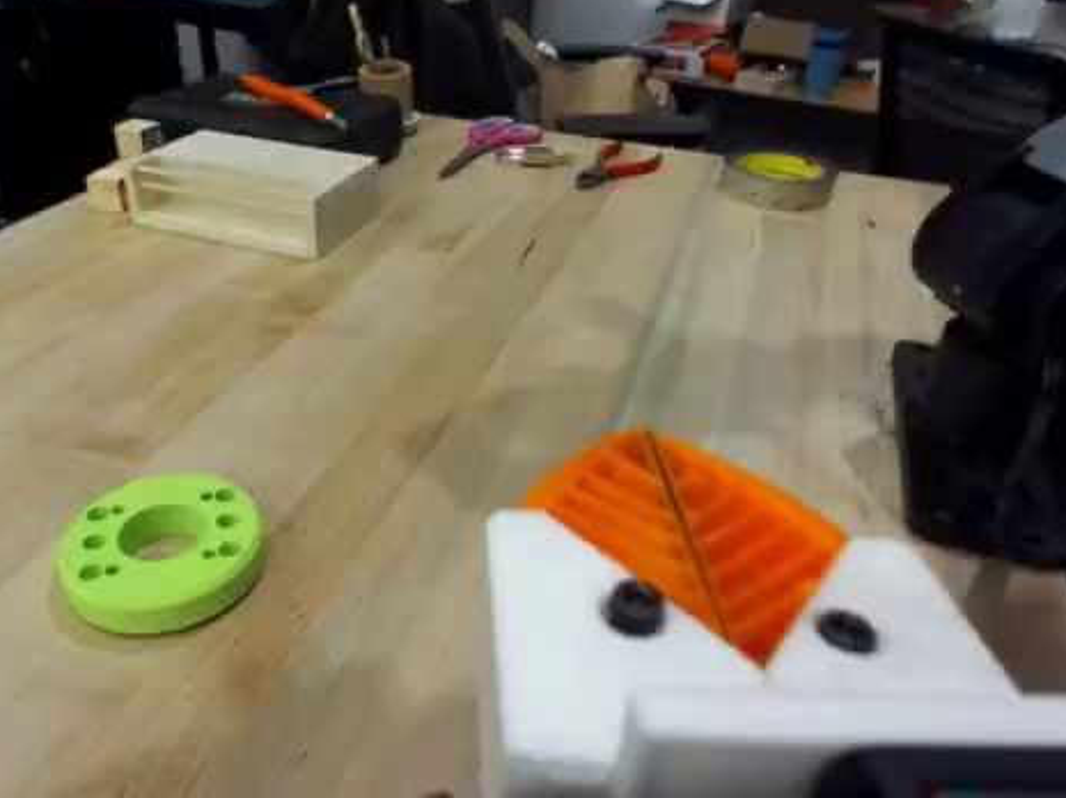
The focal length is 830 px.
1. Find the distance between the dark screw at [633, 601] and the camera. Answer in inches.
5.0in
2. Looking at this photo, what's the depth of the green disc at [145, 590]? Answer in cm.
34.5cm
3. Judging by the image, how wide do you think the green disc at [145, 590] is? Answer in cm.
8.4cm
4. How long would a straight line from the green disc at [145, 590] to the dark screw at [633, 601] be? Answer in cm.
27.2cm
